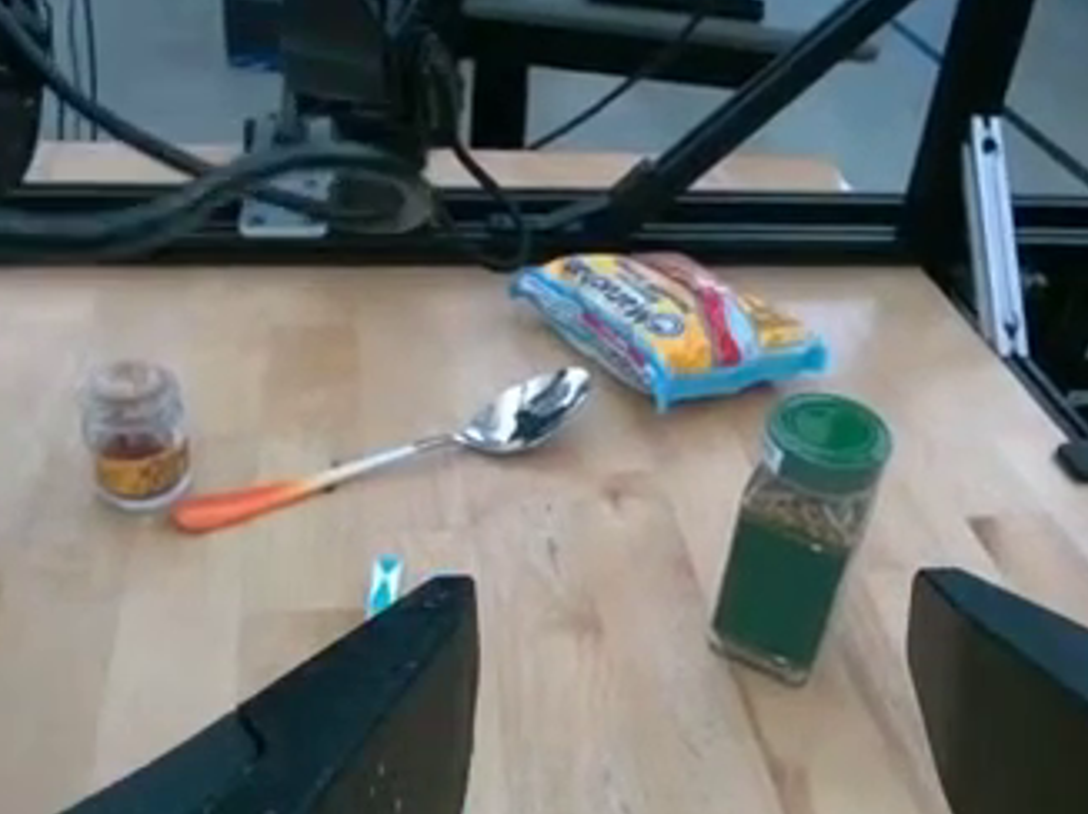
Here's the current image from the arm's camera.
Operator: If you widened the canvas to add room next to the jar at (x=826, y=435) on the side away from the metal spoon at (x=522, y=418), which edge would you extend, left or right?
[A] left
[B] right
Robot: [B] right
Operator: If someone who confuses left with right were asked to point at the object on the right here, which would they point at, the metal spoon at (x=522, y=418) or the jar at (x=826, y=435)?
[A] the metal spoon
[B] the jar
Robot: [A] the metal spoon
